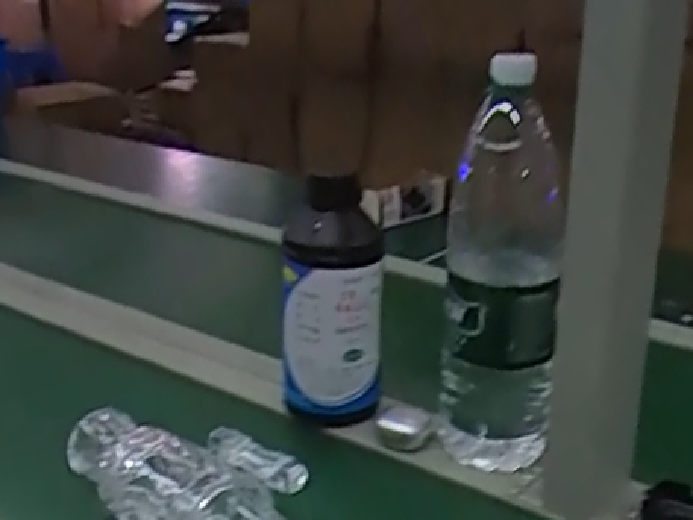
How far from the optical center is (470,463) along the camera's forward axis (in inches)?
30.48

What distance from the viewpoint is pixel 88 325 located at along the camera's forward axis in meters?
1.076

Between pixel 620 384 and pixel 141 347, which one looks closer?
pixel 620 384

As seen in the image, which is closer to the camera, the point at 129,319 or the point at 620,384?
the point at 620,384

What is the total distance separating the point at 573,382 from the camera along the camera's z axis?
0.679 meters

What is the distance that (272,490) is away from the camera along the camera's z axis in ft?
2.095

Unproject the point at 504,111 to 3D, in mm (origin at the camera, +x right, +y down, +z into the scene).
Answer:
(113, -107, 677)

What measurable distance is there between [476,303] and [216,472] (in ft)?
0.739

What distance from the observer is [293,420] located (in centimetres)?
84.3

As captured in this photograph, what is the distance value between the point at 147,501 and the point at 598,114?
0.402 m

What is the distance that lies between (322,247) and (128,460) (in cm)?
22.4

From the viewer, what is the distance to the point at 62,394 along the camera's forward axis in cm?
127.2

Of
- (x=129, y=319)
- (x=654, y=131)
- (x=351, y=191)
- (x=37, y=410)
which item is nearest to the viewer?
(x=654, y=131)

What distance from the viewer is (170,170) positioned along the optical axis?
2.142 meters

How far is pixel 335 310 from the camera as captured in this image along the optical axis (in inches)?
30.76

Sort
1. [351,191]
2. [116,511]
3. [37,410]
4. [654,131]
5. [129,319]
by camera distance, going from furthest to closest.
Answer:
[37,410] > [129,319] > [351,191] > [116,511] > [654,131]

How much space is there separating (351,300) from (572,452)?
211 millimetres

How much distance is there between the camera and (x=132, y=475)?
2.231 feet

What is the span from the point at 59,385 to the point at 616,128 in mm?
891

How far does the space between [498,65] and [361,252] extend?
0.202m

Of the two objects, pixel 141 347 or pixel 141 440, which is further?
pixel 141 347

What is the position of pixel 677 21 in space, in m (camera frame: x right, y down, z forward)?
(0.211, -0.152, 0.602)

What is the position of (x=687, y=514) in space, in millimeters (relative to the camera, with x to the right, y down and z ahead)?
(246, 184, 681)
